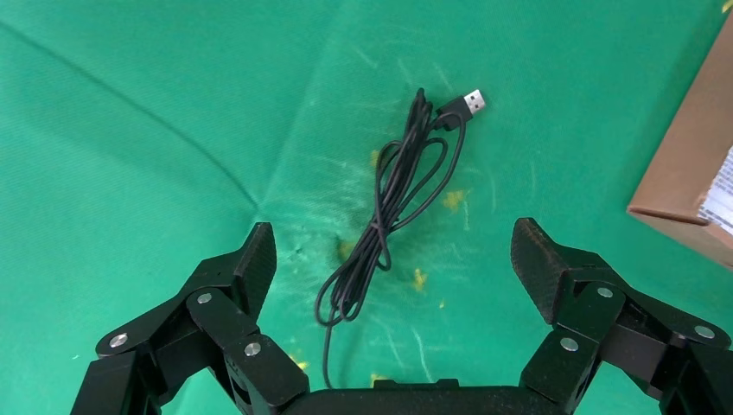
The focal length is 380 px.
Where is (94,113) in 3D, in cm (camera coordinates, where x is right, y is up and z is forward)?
(-15.0, 5.4, 20.5)

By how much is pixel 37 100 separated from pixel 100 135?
34 mm

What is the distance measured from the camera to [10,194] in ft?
0.67

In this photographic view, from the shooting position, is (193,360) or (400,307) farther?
(400,307)

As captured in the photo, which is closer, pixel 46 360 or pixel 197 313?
pixel 197 313

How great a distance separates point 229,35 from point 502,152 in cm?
18.4

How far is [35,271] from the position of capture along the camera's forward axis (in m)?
0.21

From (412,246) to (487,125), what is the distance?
95mm

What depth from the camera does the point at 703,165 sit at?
0.785 feet

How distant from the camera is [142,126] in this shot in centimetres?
21.0

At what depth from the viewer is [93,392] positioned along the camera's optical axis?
0.07m

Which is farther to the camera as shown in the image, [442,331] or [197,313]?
[442,331]

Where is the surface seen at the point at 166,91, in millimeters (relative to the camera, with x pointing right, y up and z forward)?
(-113, 67, 209)

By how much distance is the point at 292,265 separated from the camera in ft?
0.79

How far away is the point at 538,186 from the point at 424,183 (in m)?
0.08

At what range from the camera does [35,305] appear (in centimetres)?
21.6

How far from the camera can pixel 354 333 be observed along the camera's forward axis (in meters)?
0.26

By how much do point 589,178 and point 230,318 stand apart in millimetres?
268

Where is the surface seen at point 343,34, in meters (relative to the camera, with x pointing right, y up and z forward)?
(-0.015, 0.105, 0.222)

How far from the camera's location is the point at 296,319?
0.25 meters

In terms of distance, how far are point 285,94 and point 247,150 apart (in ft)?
0.13
